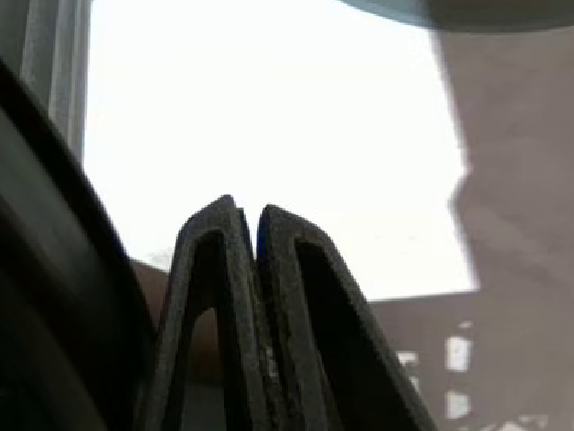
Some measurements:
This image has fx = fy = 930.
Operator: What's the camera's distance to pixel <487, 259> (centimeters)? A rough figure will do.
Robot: 50 centimeters
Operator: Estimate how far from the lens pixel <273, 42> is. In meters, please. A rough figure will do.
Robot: 0.40 meters
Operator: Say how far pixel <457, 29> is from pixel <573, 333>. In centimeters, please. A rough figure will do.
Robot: 23 centimeters
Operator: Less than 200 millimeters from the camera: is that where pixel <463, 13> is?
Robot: No
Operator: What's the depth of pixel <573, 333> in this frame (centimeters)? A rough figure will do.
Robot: 55 centimeters
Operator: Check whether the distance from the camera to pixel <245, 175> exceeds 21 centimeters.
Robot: Yes
